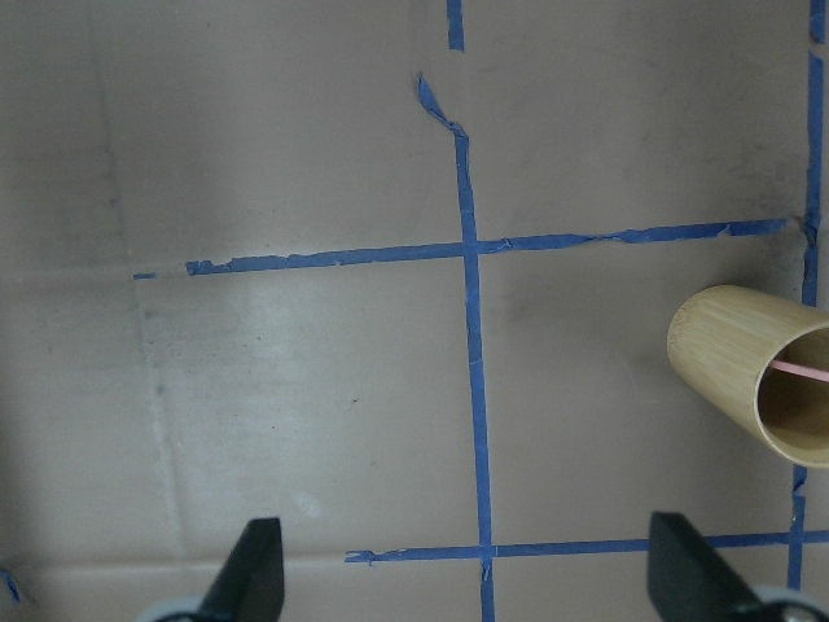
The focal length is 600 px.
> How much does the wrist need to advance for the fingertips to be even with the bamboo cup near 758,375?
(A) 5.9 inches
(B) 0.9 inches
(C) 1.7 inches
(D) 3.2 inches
(A)
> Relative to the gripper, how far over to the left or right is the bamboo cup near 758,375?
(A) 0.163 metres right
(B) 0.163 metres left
(A)
